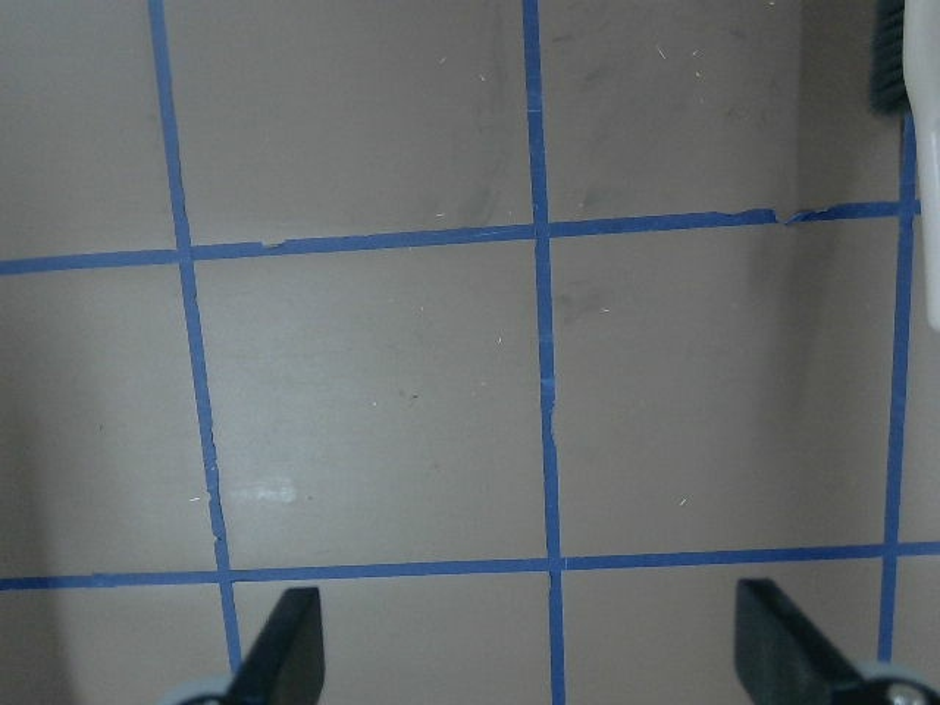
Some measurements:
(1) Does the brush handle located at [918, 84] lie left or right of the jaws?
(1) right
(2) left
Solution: (1) right
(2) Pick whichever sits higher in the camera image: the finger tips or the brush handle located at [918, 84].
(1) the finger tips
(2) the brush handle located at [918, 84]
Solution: (2) the brush handle located at [918, 84]
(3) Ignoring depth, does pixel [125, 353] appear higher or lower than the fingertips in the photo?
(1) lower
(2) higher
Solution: (2) higher
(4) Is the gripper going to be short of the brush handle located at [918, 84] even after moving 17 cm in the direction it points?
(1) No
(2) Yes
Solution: (2) Yes
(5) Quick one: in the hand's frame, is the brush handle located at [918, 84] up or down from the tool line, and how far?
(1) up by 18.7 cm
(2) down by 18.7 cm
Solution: (1) up by 18.7 cm
